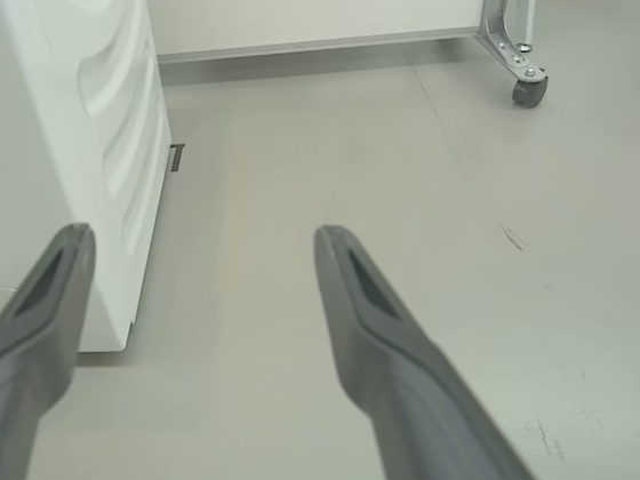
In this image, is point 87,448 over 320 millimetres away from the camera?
Yes.
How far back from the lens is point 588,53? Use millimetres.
About 1165 millimetres from the camera.
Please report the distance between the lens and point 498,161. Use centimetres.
Estimated at 89.4 centimetres.
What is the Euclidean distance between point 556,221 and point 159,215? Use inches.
About 20.6 inches apart.
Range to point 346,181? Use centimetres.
It's 86.0 centimetres away.
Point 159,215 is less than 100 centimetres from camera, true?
Yes.
